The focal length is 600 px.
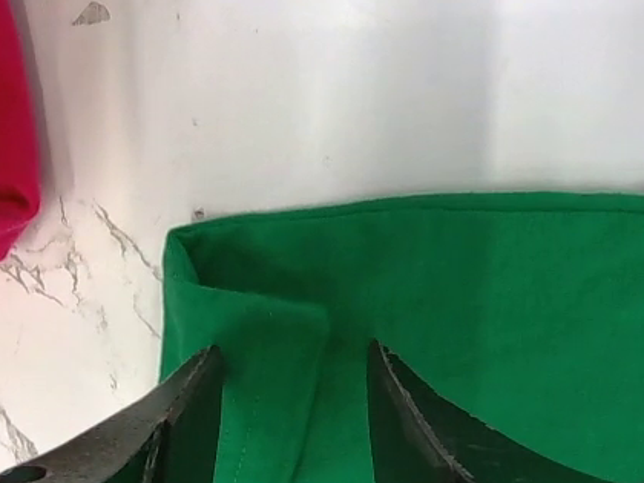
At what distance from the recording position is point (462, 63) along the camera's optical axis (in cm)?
14.4

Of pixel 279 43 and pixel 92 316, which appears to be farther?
pixel 92 316

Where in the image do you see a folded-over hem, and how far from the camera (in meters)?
[259,361], 0.158 meters

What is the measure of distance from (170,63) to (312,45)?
40 mm

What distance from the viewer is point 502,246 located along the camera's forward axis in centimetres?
14.5

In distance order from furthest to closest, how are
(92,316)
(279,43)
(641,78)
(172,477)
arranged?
(92,316) > (279,43) > (641,78) > (172,477)

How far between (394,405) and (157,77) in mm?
111

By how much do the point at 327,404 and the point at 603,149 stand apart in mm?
92

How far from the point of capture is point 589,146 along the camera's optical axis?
0.454 ft

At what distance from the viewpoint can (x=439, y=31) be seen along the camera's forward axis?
14.4cm

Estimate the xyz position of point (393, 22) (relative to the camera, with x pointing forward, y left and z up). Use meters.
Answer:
(0.147, -0.017, 0.052)

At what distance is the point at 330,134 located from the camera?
0.15 meters

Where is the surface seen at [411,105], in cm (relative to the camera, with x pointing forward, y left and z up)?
(14.8, -2.1, 3.3)

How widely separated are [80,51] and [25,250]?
63 mm

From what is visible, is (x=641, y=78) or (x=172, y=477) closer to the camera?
(x=172, y=477)

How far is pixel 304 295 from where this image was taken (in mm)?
159

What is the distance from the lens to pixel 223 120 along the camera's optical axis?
16.1 centimetres

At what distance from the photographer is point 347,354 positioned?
6.24 inches
